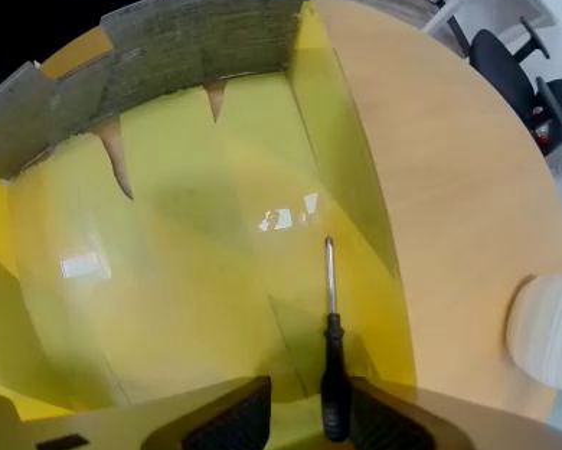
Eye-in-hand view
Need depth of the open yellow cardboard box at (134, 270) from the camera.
Looks like 9.0 centimeters.
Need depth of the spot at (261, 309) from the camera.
Looks like 9.5 centimeters.
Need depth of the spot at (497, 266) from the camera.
Looks like 12.6 centimeters.
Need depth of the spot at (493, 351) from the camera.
Looks like 11.9 centimeters.
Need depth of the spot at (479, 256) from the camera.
Looks like 12.3 centimeters.
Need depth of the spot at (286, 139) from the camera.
Looks like 10.4 centimeters.
